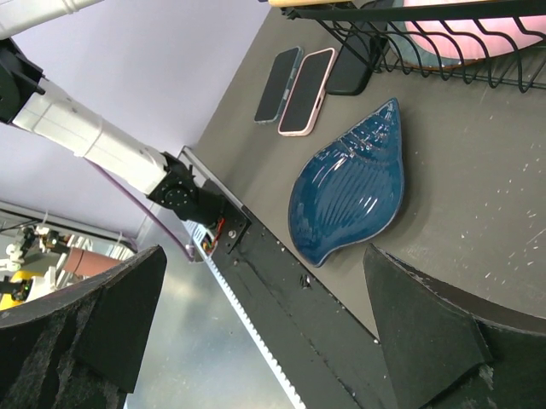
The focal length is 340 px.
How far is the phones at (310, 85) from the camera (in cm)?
57.4
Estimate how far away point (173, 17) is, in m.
0.72
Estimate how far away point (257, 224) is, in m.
0.55
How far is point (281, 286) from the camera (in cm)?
46.2
